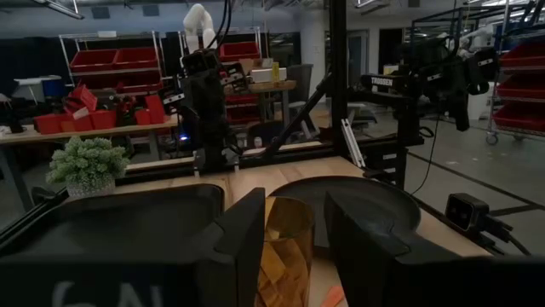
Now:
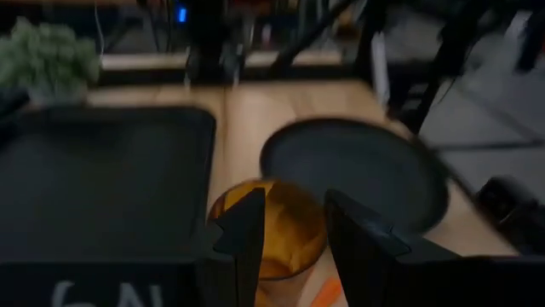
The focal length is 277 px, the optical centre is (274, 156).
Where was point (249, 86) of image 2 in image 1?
[247, 170]
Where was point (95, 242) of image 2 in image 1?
hidden
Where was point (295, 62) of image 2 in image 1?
[282, 148]
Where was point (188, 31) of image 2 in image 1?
[197, 133]
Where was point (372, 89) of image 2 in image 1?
[350, 159]
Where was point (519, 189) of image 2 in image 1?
[468, 198]
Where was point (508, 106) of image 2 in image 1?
[490, 176]
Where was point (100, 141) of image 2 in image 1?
[127, 218]
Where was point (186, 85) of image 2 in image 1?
[196, 174]
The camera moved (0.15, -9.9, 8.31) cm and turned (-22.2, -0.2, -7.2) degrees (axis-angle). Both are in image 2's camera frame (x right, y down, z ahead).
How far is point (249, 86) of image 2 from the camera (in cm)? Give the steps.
Same point in image 1: (247, 170)
Lens distortion: small
Without the rotation = (247, 170) rotated by (22.2, 0.2, 7.2) degrees = (252, 55)
Disparity in y = 55 - 86 = -31 px
Pixels from centre = 55 - 156 = -101 px
Depth = (focal length * move down - pixels from centre * move ahead) / disparity = (277 * (-9.9) - (-101) * 8.31) / (-31) = (-2742.3 - (-839.31)) / (-31) = -1902.99 / (-31) = 61.4 cm
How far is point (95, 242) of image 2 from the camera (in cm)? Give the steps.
Same point in image 1: hidden, so can't triangulate
Estimated depth: about 30.2 cm
